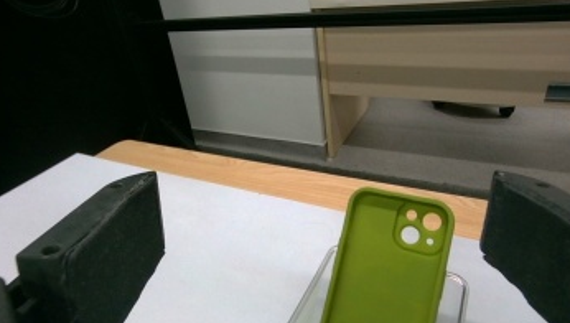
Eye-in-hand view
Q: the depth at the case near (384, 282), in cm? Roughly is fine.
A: 25
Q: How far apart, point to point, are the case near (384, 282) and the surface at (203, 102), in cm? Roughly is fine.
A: 176
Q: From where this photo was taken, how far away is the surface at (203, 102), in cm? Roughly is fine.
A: 189
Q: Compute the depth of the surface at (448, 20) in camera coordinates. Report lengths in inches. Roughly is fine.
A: 35
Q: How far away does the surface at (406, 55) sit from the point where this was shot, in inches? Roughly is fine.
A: 51
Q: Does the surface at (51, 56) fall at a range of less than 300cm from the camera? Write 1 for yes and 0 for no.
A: 1
